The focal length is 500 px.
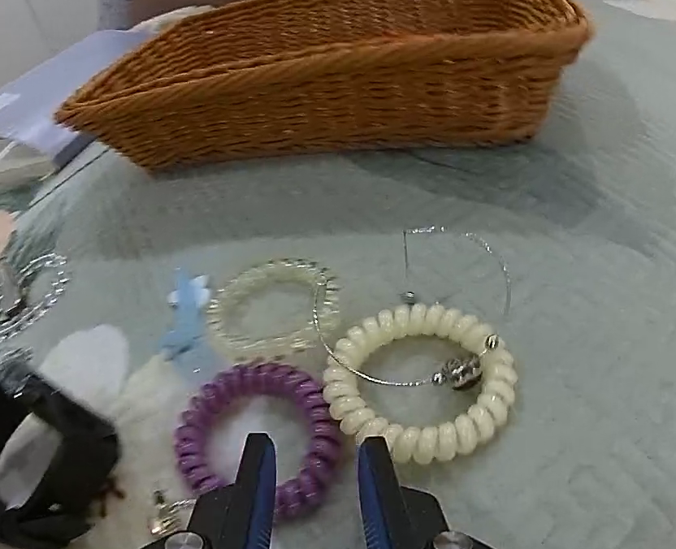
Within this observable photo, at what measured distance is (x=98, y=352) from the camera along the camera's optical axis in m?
0.19

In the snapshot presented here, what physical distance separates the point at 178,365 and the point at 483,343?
0.11 meters

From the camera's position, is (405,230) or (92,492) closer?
(92,492)

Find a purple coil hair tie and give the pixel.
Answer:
(321, 447)

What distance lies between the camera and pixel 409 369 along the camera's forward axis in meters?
0.15

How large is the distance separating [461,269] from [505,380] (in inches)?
2.10

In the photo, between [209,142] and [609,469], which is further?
[209,142]

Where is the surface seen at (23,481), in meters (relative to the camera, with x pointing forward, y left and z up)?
(0.148, 0.118, -0.075)

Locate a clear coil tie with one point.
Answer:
(273, 306)

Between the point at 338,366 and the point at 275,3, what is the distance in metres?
0.31

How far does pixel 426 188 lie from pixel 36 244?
9.35 inches

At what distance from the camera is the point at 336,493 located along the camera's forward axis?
127 millimetres

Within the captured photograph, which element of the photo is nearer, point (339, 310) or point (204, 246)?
point (339, 310)

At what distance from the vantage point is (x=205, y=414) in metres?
0.15

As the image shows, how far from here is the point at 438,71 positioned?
0.19 metres

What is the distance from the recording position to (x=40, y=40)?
43.77 inches

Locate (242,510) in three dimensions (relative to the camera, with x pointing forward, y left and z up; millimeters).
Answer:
(85, 18, -44)

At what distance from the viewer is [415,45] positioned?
17.8 centimetres

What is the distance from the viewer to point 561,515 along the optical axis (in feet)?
0.35

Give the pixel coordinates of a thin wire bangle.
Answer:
(448,270)

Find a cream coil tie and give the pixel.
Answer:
(423,379)
